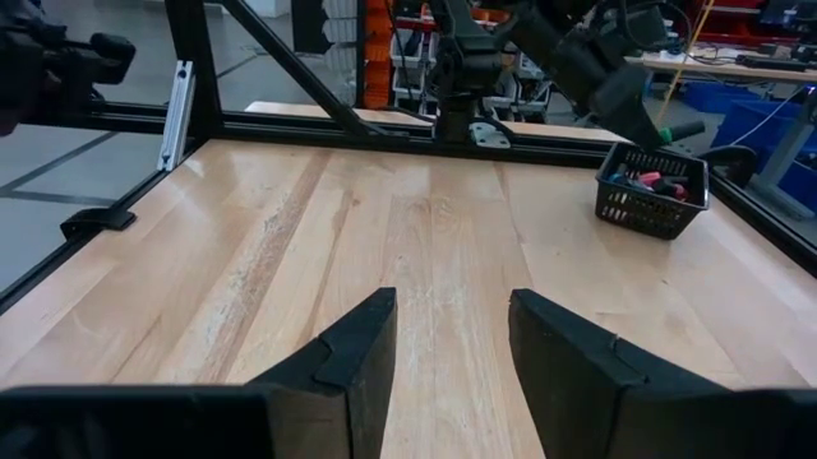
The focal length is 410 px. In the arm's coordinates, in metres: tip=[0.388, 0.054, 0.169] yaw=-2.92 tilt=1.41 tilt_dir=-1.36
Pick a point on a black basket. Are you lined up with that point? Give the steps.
Black basket: pixel (647, 212)
Going straight down, the gripper lands: below the picture
Offset right in the picture: about 0.250 m
Offset up in the picture: about 0.314 m
Picture right, in the arm's axes = (cos(yaw), sin(yaw)) = (cos(-2.92), sin(-2.92)) = (-0.976, -0.220)
Picture up, in the arm's axes = (-sin(yaw), cos(yaw)) = (0.220, -0.976)
Move = offset right * picture right + offset up * picture up = 0.250 * (-0.976, -0.220) + 0.314 * (0.220, -0.976) = (-0.175, -0.361) m
New position = tip + move = (0.388, 0.054) + (-0.175, -0.361) = (0.213, -0.307) m
Length of the move = sqrt((-0.175)^2 + (-0.361)^2) = 0.401 m
Lined up (within 0.02 m)? 0.401 >= 0.02, so no
